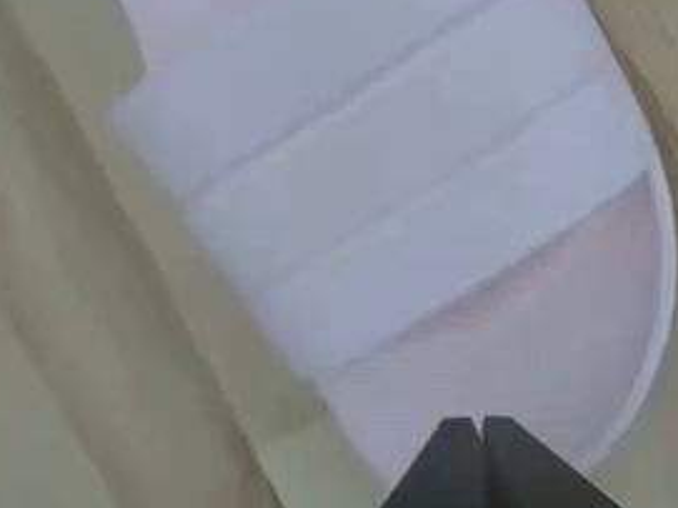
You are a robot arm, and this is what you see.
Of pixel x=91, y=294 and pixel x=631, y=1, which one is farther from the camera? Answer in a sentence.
It would be pixel x=91, y=294.

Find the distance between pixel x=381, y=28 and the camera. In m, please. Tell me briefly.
About 0.155 m from the camera.

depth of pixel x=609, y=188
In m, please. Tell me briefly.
0.166 m, roughly.

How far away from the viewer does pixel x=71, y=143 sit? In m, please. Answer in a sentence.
Its depth is about 0.238 m.

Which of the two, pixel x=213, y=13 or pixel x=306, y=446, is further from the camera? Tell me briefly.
Farther: pixel x=306, y=446

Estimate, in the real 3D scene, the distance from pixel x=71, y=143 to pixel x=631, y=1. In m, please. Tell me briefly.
approx 0.156 m

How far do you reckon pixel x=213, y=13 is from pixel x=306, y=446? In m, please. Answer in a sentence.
They're about 0.117 m apart.

